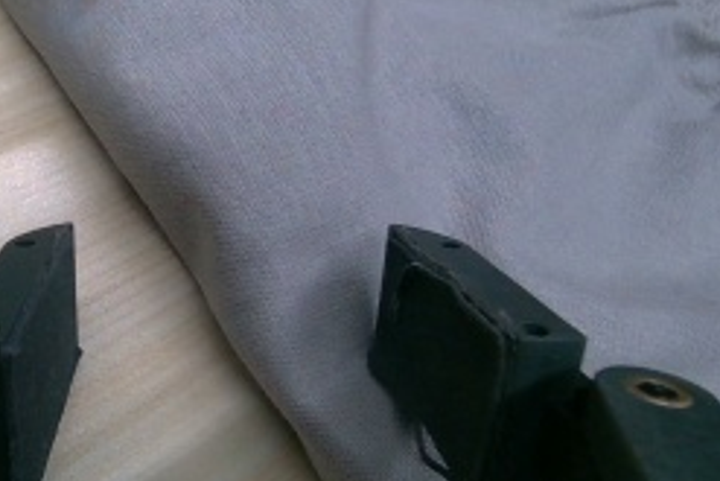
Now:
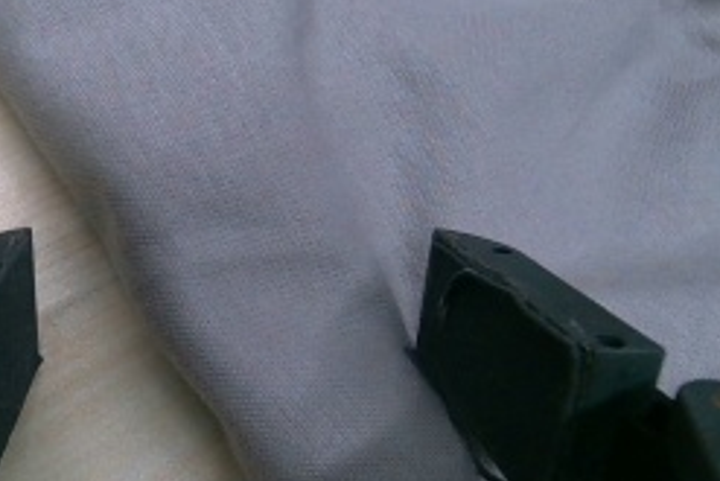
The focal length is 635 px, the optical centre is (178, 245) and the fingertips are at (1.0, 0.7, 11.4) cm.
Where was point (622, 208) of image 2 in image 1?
[638, 234]
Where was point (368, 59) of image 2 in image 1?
[426, 91]
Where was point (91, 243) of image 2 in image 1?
[165, 259]
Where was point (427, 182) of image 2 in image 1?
[482, 205]
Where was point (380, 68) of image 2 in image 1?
[436, 99]
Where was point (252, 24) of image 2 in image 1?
[331, 58]
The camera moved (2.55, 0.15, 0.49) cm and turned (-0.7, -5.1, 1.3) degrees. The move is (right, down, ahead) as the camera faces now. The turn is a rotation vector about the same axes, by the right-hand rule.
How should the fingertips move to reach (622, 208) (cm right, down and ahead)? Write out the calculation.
In image 1: (638, 234)
Lens distortion: small
With the camera's turn undone = (638, 234) rotated by (0.7, 5.1, -1.3) degrees = (730, 213)
Disparity in x = 730 - 622 = 108 px
Pixels from centre = 730 - 178 = 552 px
Depth = (focal length × move right - pixels from centre × move ahead) / disparity = (635 × 2.55 - 552 × 0.49) / 108 = (1619.25 - 270.48) / 108 = 1348.77 / 108 = 12.5 cm
Right of the camera = (x - centre x) × depth / focal length = (622 - 178) × 12.5 / 635 = 8.7 cm
Down from the camera = (y - centre y) × depth / focal length = (208 - 245) × 12.5 / 635 = -0.7 cm
Offset = (right, down, depth) - fingertips = (8.7, -0.7, 12.5) - (1.0, 0.7, 11.4) = (7.7, -1.4, 1.1) cm
Would closing now pinch that exact spot? no
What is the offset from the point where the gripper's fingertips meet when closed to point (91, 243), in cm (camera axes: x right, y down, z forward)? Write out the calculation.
In image 1: (165, 259)
Lens distortion: small
With the camera's turn undone = (165, 259) rotated by (0.7, 5.1, -1.3) degrees = (222, 251)
Disparity in x = 222 - 91 = 131 px
Pixels from centre = 222 - 178 = 44 px
Depth = (focal length × move right - pixels from centre × move ahead) / disparity = (635 × 2.55 - 44 × 0.49) / 131 = (1619.25 - 21.56) / 131 = 1597.69 / 131 = 12.2 cm
Right of the camera = (x - centre x) × depth / focal length = (91 - 178) × 12.2 / 635 = -1.7 cm
Down from the camera = (y - centre y) × depth / focal length = (243 - 245) × 12.2 / 635 = 0.0 cm
Offset = (right, down, depth) - fingertips = (-1.7, 0.0, 12.2) - (1.0, 0.7, 11.4) = (-2.7, -0.7, 0.8) cm
Would closing now pinch that exact spot? maybe
